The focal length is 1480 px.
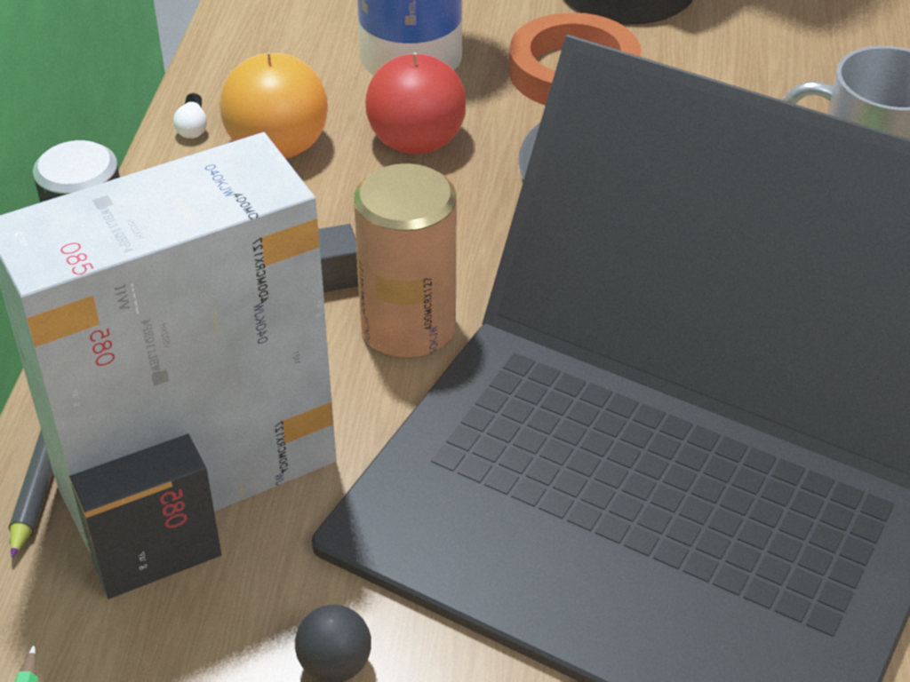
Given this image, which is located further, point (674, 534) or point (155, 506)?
point (674, 534)

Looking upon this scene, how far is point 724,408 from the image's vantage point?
95.8cm

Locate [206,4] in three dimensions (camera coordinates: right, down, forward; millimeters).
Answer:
(-223, -302, 1333)

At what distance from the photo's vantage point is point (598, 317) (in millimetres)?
985

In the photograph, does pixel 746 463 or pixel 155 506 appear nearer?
pixel 155 506

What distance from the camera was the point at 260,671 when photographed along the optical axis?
0.834 m

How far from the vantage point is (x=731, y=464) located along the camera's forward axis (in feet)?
3.045

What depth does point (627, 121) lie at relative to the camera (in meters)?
0.958

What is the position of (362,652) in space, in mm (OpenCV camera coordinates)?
(-51, 170, 809)

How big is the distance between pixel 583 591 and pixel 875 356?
235mm

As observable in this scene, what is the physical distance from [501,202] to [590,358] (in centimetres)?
19.2

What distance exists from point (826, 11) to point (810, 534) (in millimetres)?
613

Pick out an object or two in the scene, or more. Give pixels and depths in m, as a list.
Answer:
- ball (332, 643): 0.802 m
- box (147, 515): 0.837 m

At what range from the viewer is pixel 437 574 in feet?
2.848

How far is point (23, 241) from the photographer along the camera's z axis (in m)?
0.767

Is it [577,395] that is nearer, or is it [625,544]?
[625,544]

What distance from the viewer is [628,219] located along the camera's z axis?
0.967 meters

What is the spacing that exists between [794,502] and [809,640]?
3.94 inches
